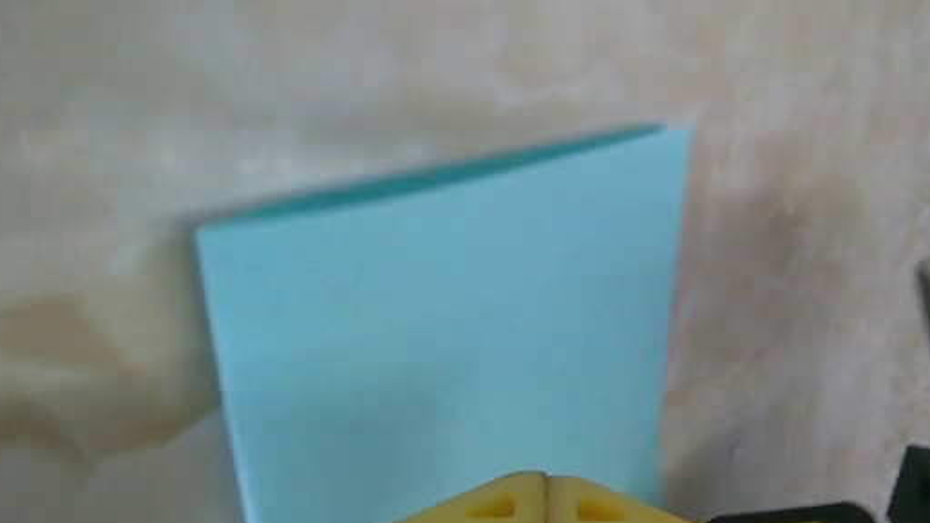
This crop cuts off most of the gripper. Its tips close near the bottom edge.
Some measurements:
how far sideways is the paper at (433, 332) from the tool tip
I need it in inches. From here, 0.7 in to the left.
How far ahead, along the approach direction, is the paper at (433, 332) from the gripper fingers in inches? Approximately 1.1 in.
